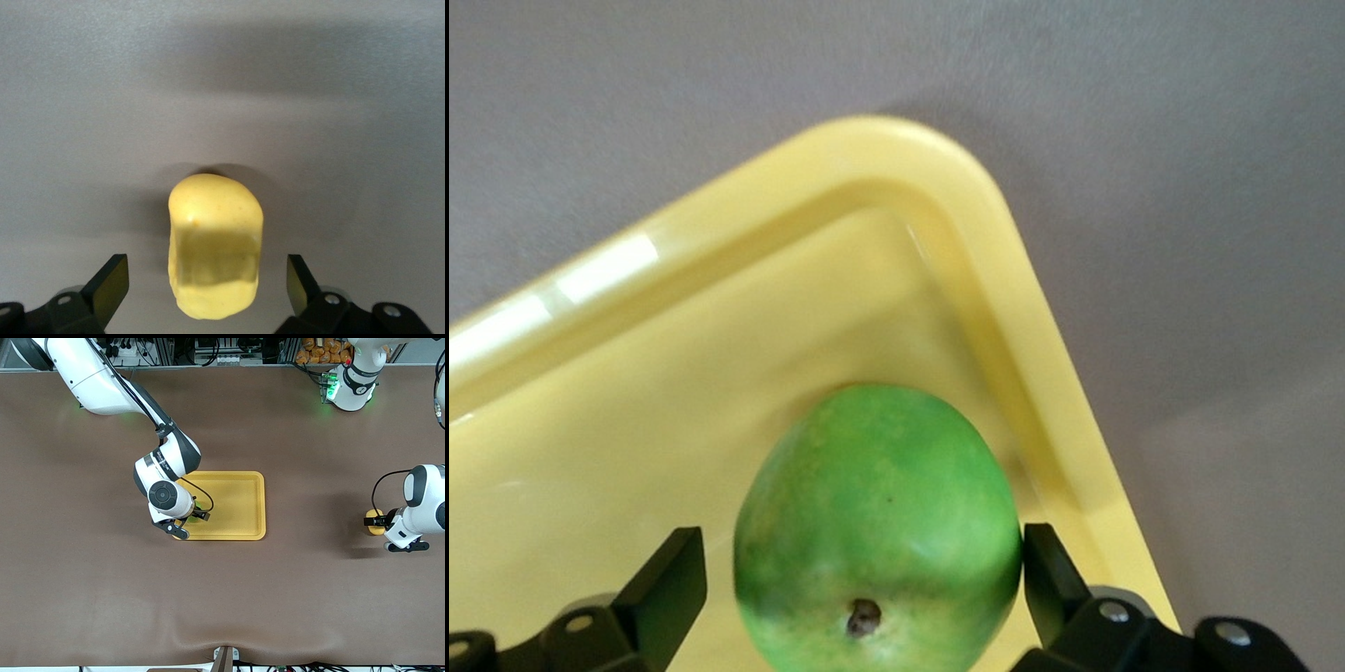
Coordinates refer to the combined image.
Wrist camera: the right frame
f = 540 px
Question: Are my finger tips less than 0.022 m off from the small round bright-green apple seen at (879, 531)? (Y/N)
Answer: N

